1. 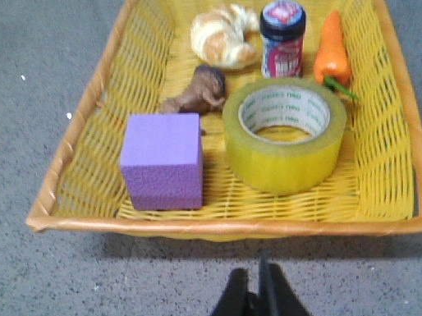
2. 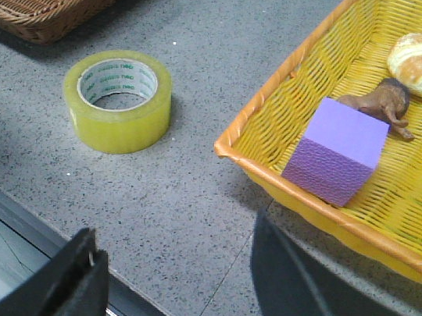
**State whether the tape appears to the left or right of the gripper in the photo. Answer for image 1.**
right

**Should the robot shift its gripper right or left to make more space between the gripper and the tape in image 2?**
right

